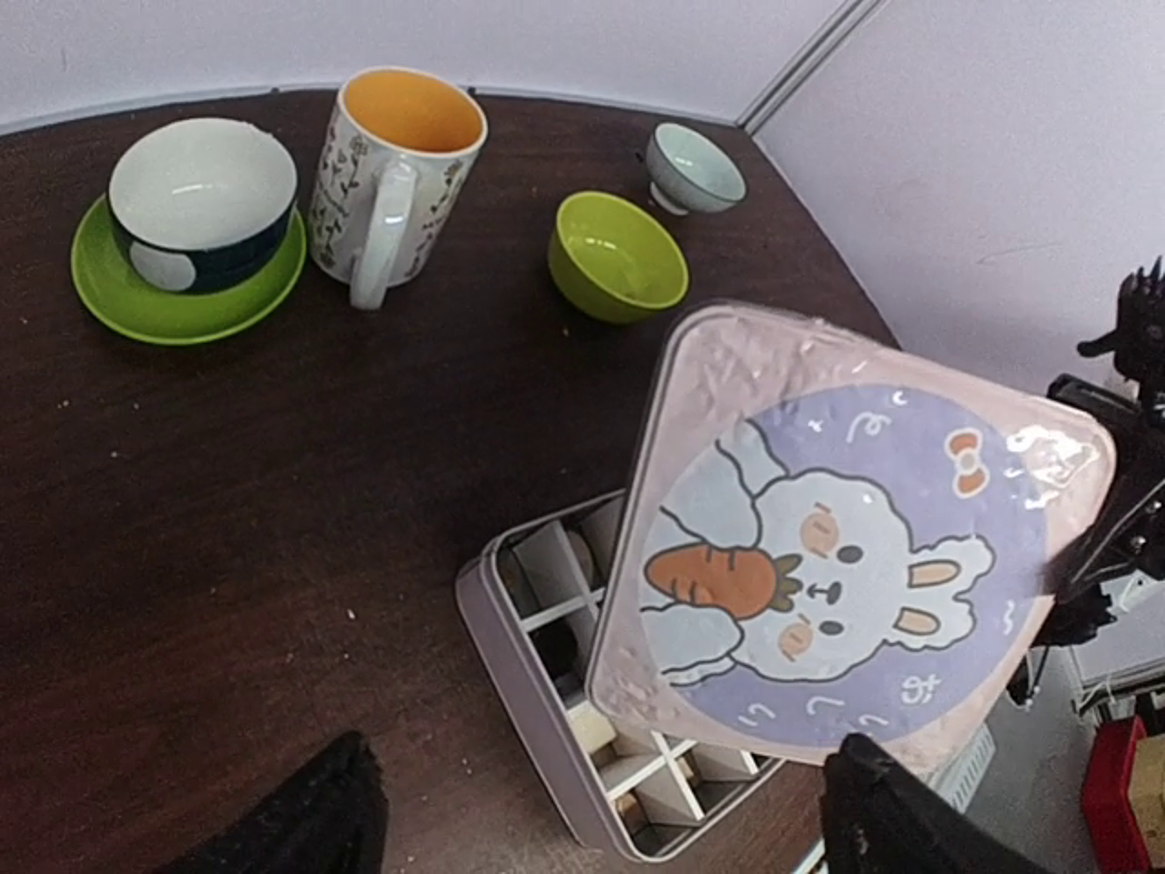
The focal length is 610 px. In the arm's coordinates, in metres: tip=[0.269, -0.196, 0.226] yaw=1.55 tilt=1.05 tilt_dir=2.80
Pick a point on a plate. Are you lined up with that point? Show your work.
Plate: at (128, 304)
Where the gripper would land if lowered straight down: (384, 766)
Offset right in the picture ≈ -0.198 m
Offset up in the picture ≈ 0.207 m
Picture right, in the arm's axes = (cos(yaw), sin(yaw)) = (cos(1.55), sin(1.55)) = (0.021, 1.000)
Picture up, in the arm's axes = (-sin(yaw), cos(yaw)) = (-1.000, 0.021)
Move = offset right × picture right + offset up × picture up = -0.198 × (0.021, 1.000) + 0.207 × (-1.000, 0.021) = (-0.211, -0.194) m
Target = tip + move = (0.269, -0.196) + (-0.211, -0.194) = (0.058, -0.390) m
Distance to move = √((-0.211)² + (-0.194)²) = 0.287 m
Lined up (within 0.02 m)? 0.287 ≥ 0.02, so no
